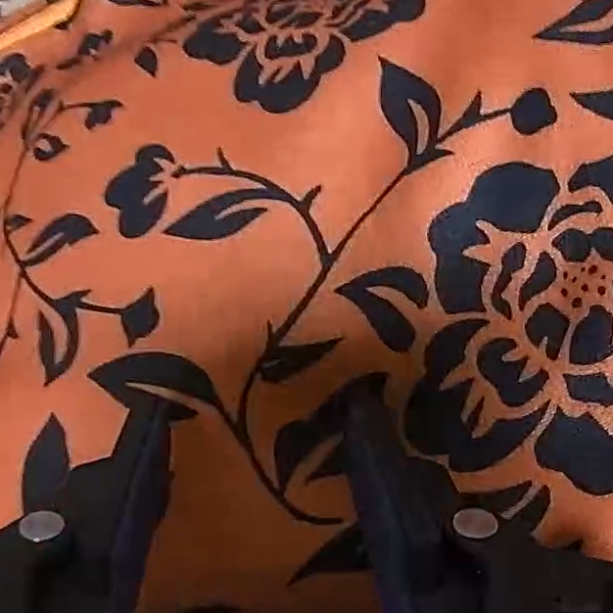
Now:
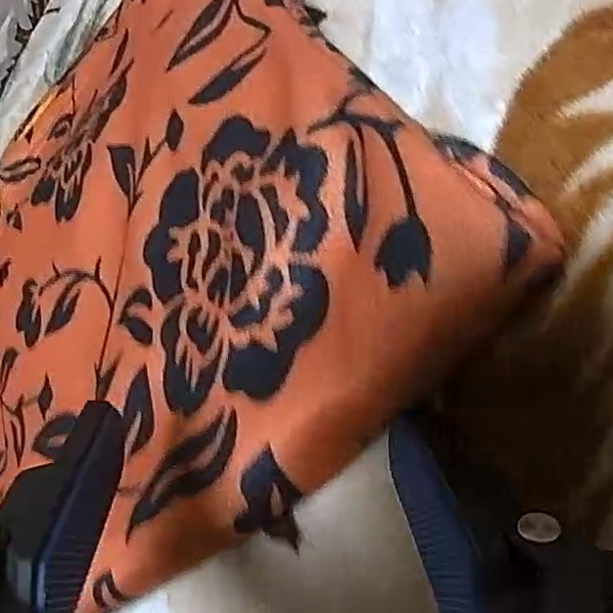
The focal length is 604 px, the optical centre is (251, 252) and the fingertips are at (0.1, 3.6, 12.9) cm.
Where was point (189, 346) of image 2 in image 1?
[478, 382]
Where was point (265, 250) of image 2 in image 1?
out of view
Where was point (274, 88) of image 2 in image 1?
out of view
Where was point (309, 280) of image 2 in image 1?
out of view
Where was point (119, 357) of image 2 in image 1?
[338, 340]
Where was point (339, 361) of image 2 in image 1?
out of view
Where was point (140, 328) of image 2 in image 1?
[389, 319]
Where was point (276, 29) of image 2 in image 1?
out of view
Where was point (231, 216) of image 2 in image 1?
[607, 266]
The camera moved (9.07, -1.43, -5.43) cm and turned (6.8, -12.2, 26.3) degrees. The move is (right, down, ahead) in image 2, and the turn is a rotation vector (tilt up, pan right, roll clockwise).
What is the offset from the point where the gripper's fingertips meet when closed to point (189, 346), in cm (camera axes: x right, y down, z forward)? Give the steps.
Same point in image 1: (478, 382)
Lens distortion: significant, but it mostly cancels in the depth
Corrected for the turn = (478, 382) rotated by (-6.8, 12.2, -26.3) degrees = (703, 313)
Disparity in x = 703 − 189 = 514 px
Pixels from centre = 703 − 251 = 452 px
Depth = (focal length × move right − pixels from centre × move ahead) / disparity = (604 × 9.07 − 452 × (-5.43)) / 514 = (5478.28 − (-2454.36)) / 514 = 7932.64 / 514 = 15.4 cm
Right of the camera = (x − centre x) × depth / focal length = (189 − 251) × 15.4 / 604 = -1.6 cm
Down from the camera = (y − centre y) × depth / focal length = (346 − 252) × 15.4 / 604 = 2.4 cm
Offset = (right, down, depth) − fingertips = (-1.6, 2.4, 15.4) − (0.1, 3.6, 12.9) = (-1.7, -1.2, 2.5) cm
Between the fingers? no
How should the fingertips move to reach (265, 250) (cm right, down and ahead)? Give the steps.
Same point in image 1: out of view, so can't triangulate
Depth by eye ≈ 13.1 cm
Right of the camera = (x − centre x) × depth / focal length = (265 − 251) × 13.1 / 604 = 0.3 cm
Down from the camera = (y − centre y) × depth / focal length = (250 − 252) × 13.1 / 604 = 0.0 cm
Offset = (right, down, depth) − fingertips = (0.3, 0.0, 13.1) − (0.1, 3.6, 12.9) = (0.2, -3.6, 0.2) cm
Between the fingers? no
